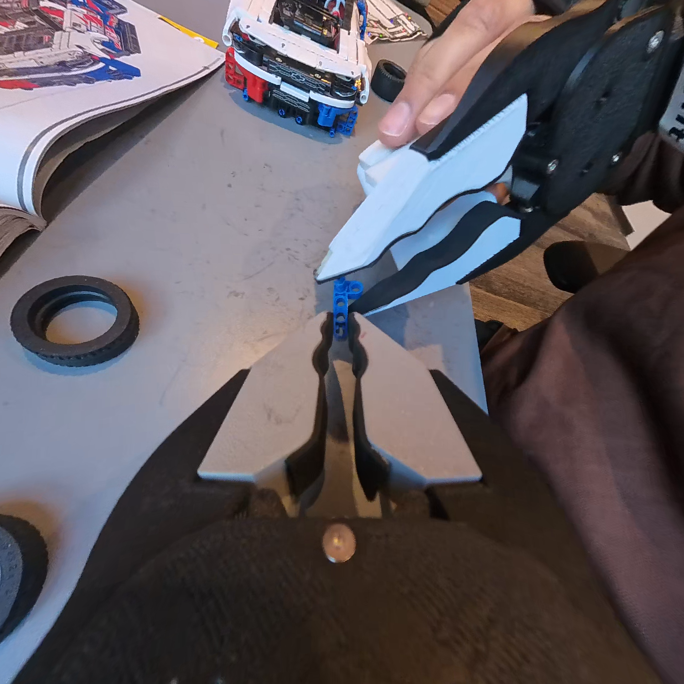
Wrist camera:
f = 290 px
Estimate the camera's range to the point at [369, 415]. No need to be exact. 0.08m
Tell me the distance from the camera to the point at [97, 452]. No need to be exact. 0.12m
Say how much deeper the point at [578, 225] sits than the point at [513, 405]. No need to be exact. 1.79m
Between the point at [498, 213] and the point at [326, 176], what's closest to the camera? the point at [498, 213]
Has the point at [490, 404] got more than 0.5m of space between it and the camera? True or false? false
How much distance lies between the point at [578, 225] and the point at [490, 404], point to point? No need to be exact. 2.50m
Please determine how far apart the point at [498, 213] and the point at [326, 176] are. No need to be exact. 0.17m
